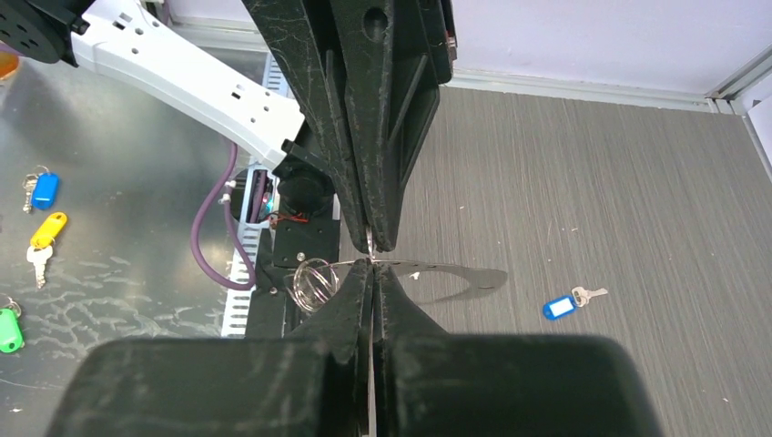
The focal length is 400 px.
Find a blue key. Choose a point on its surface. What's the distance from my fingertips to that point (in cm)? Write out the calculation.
Where the fingertips would meet: at (373, 271), depth ≈ 14.9 cm
Blue key: at (44, 195), depth ≈ 47.6 cm
Forward = object depth − fingertip depth = 47.6 − 14.9 = 32.7 cm
Right of the fingertips ≈ -41.0 cm
Down from the fingertips ≈ -5.2 cm
Distance = √(forward² + right² + down²) = √(32.7² + (-41.0)² + (-5.2)²) = 52.7 cm
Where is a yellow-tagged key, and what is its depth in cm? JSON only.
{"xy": [49, 229], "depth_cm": 46.0}
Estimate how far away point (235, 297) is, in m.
0.464
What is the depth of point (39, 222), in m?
0.469
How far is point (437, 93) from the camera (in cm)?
17.7
